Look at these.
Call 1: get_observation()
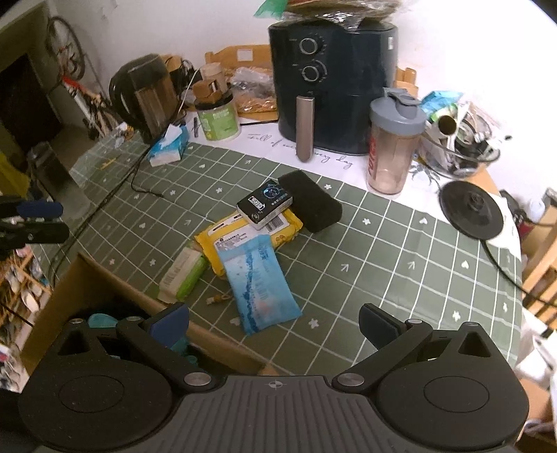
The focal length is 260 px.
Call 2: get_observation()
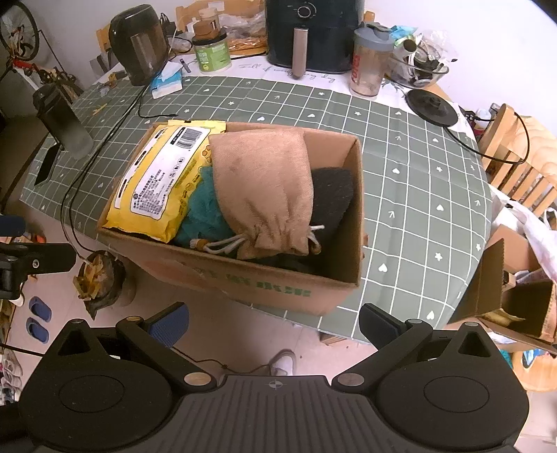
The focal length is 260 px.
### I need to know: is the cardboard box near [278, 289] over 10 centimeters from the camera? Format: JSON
{"result": true}

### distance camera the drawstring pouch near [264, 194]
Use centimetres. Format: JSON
{"result_cm": 23.1}

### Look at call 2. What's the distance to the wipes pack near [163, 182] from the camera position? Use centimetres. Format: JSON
{"result_cm": 23.8}

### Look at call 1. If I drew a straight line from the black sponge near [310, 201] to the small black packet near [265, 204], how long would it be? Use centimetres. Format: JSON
{"result_cm": 6.8}

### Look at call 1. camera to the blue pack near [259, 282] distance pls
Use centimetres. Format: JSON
{"result_cm": 35.4}

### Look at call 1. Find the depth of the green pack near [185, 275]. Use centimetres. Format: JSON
{"result_cm": 38.6}

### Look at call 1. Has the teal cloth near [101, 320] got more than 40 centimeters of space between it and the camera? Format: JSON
{"result": false}

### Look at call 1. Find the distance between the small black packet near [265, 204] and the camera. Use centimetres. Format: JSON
{"result_cm": 38.6}

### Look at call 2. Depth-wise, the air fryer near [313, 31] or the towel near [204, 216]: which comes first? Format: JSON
{"result": "towel"}

